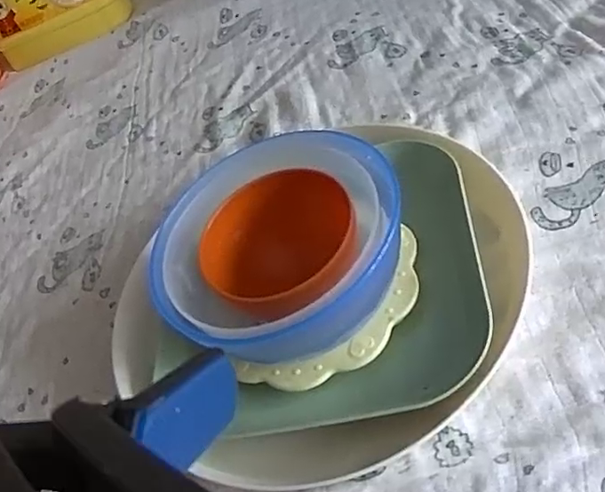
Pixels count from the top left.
orange bowl (x, y)	[279, 246]
distance the spot at pixel [359, 431] to the spot at pixel [238, 188]	11.4 cm
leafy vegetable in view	no
the cream round plate at [505, 270] z-depth	24.2 cm
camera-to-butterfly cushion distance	butterfly cushion not found
depth reading for the blue bowl at [279, 313]	23.9 cm
depth to the green square plate at [447, 323]	24.2 cm
